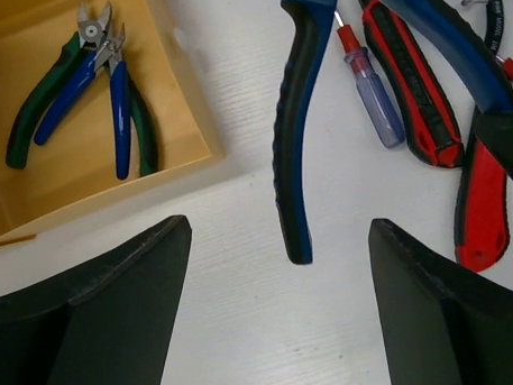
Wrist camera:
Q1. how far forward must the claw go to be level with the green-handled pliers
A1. 8.9 inches from the fingertips.

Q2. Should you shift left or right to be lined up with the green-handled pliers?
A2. Left, judging by the image.

